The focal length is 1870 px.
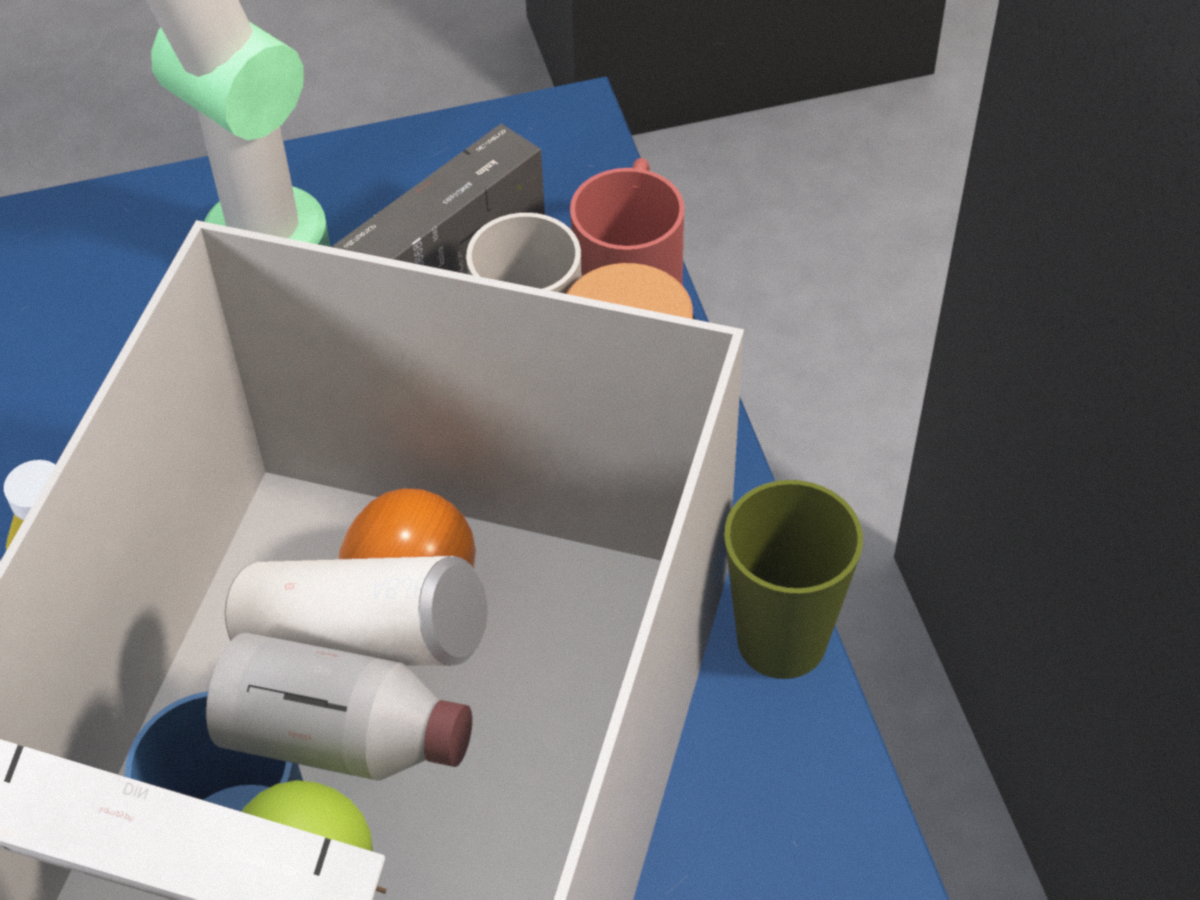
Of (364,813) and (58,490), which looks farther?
(364,813)

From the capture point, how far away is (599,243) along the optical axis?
116.6cm

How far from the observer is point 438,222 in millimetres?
1176

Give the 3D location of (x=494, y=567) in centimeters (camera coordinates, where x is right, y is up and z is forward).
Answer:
(-6.3, -7.0, 112.2)

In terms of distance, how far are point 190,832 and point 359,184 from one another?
664 mm

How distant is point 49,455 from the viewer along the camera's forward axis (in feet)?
3.885

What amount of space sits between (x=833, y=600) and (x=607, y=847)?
0.220 metres

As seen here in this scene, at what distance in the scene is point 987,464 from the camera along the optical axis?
171.2cm

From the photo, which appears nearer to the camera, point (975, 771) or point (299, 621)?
point (299, 621)

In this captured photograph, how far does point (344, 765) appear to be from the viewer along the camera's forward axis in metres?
0.888

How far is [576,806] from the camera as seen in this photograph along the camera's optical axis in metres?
1.025

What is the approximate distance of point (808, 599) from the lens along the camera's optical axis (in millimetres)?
991

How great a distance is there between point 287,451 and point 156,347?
0.598ft

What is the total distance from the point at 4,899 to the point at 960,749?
119.2 cm

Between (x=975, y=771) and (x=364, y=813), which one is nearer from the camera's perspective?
(x=364, y=813)

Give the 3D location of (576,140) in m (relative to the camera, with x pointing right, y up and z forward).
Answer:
(-0.017, 0.223, 1.351)

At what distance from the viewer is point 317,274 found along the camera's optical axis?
3.283 ft

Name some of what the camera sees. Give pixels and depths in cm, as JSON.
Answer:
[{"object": "bottle", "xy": [330, 709], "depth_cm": 88.2}, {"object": "can", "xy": [365, 606], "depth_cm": 90.6}]
